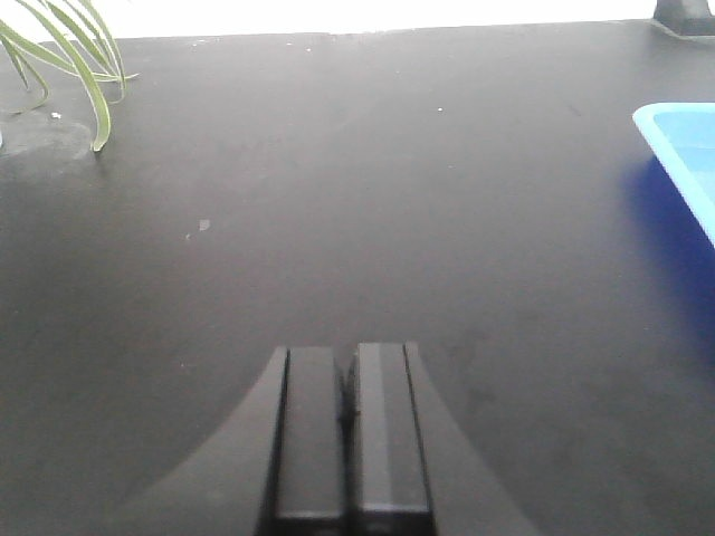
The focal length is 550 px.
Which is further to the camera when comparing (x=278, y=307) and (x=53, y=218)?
(x=53, y=218)

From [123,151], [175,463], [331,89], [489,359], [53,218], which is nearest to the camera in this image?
[175,463]

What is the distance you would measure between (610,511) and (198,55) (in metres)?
0.67

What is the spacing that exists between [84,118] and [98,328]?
0.32 m

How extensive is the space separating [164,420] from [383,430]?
0.682 ft

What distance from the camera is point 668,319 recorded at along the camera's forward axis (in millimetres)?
300

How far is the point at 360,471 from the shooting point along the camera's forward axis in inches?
3.19

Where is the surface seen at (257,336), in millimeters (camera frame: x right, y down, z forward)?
(-49, 52, 307)

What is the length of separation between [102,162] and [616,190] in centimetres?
41.8

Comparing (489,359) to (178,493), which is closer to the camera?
(178,493)

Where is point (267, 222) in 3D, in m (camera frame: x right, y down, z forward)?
(-0.056, -0.015, 0.397)

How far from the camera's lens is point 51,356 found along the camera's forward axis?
0.30 meters

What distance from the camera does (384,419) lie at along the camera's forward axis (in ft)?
0.30

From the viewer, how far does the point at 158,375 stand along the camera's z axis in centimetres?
28.9

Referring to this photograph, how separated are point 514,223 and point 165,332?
23.7 centimetres

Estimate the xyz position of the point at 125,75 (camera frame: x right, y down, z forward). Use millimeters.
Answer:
(-261, -200, 661)

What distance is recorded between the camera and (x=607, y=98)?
544 millimetres

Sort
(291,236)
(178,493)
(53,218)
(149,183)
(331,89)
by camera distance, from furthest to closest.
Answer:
(331,89), (149,183), (53,218), (291,236), (178,493)

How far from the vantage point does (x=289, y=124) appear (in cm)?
53.0

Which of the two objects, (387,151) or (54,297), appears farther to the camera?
(387,151)

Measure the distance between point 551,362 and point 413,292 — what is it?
0.09 m

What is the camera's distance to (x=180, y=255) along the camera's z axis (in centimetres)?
37.0

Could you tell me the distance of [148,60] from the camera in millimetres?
697
